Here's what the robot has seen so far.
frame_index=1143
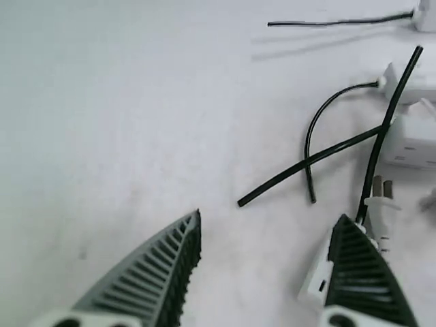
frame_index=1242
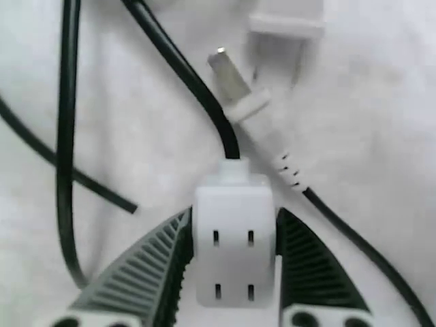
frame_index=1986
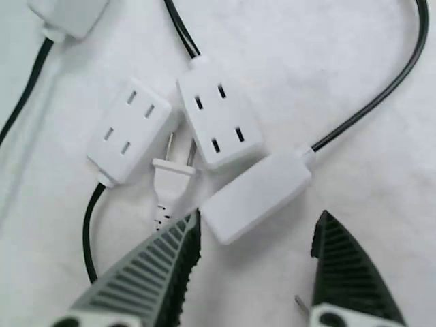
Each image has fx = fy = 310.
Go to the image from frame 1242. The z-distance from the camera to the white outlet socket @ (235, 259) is 4 inches.
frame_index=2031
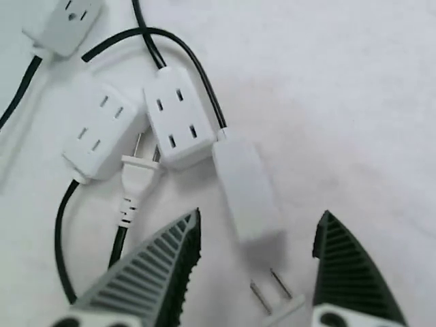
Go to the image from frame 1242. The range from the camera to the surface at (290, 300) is 3 inches.
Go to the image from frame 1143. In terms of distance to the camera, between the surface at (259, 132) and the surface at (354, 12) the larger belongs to the surface at (354, 12).
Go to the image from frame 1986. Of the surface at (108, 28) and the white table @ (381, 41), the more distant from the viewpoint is the surface at (108, 28).
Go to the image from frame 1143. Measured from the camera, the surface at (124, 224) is 7 inches away.
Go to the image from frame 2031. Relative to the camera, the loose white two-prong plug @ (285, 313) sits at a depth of 5 inches.
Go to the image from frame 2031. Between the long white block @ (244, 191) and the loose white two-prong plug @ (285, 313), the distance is 2 inches.
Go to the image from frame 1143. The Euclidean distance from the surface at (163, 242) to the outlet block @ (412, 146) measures 6 inches.
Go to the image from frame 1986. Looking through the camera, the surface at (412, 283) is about 5 inches away.
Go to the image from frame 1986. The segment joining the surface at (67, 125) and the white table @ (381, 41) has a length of 6 inches.
